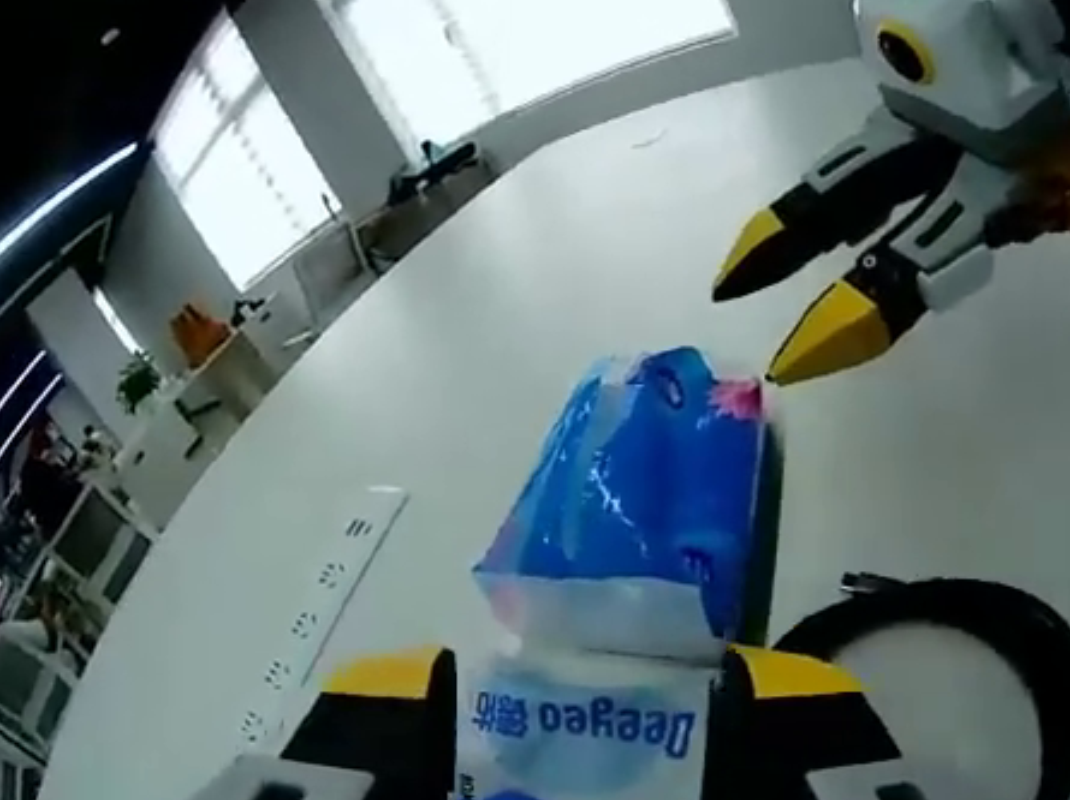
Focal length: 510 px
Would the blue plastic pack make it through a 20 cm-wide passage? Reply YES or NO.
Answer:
YES
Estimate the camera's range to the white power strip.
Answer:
In camera coordinates, the white power strip has a depth of 31.3 cm.
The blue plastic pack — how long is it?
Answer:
Taking its longest dimension, the blue plastic pack measures about 12.5 cm.
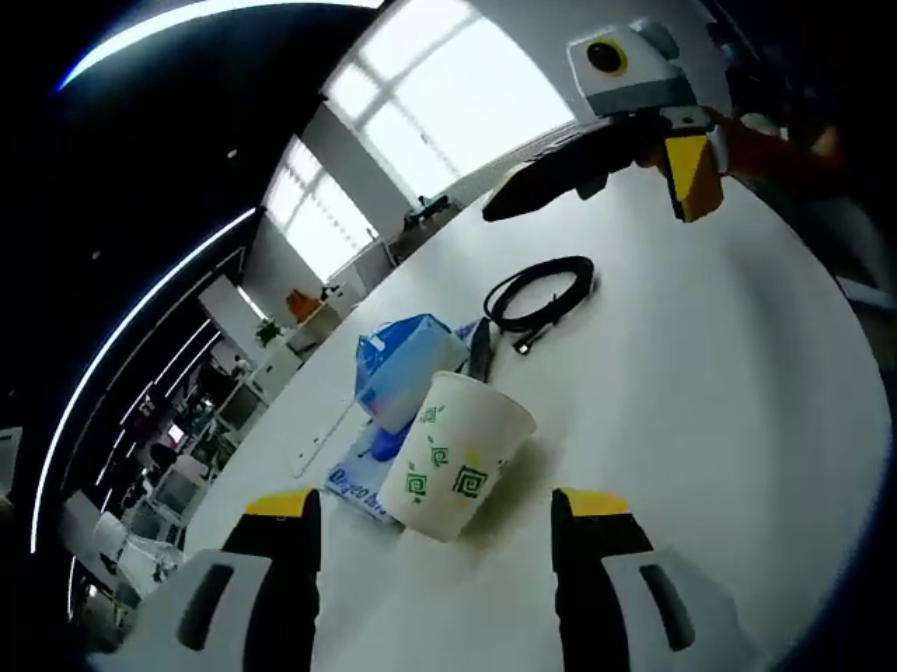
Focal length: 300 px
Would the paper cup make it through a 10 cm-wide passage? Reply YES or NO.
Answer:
YES
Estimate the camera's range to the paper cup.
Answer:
In camera coordinates, the paper cup has a depth of 14.7 cm.
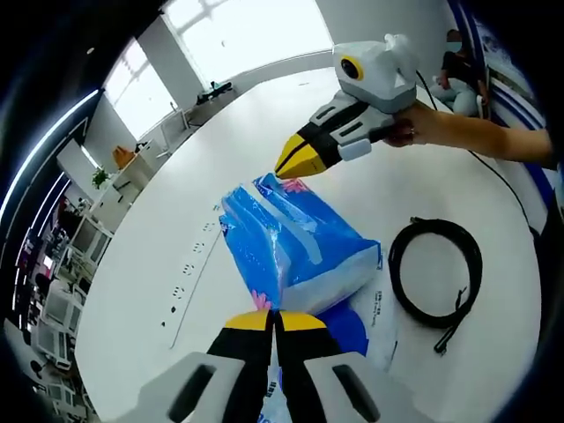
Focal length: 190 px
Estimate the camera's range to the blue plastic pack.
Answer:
In camera coordinates, the blue plastic pack has a depth of 11.4 cm.
